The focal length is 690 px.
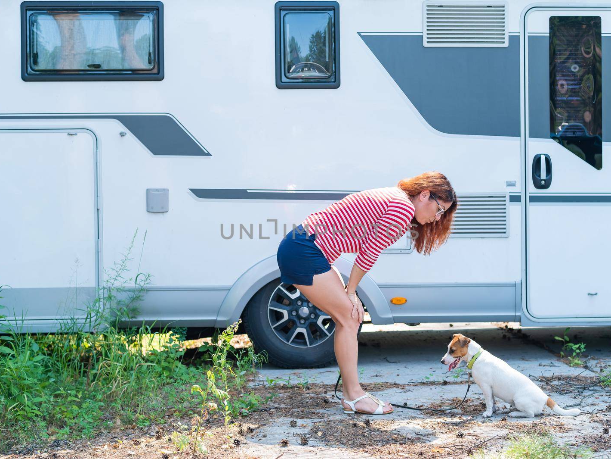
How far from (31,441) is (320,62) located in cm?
307

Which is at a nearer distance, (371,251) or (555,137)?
(371,251)

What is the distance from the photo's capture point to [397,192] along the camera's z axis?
381 centimetres

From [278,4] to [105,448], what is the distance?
3156mm

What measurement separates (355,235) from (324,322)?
1.48 m

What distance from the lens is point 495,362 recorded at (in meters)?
3.78

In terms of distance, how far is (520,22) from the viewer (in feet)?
16.4

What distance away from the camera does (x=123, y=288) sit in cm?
492

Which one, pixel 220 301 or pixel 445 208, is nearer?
pixel 445 208

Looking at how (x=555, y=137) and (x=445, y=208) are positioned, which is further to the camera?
(x=555, y=137)

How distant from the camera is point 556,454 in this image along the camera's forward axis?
10.0 ft

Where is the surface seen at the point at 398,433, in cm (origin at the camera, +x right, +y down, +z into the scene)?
(50, 109, 368)

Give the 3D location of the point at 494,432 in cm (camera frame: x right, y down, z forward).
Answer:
(98, 106, 359)

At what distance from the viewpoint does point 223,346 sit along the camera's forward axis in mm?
4256

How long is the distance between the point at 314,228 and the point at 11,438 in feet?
6.48

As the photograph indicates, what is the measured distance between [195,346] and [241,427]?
2.21m

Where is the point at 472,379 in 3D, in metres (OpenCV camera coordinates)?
(1.18, 1.06, 4.86)

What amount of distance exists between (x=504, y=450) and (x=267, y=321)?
2.21 metres

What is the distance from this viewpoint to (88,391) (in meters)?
4.35

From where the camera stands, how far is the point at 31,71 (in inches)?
191

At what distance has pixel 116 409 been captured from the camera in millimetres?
4122
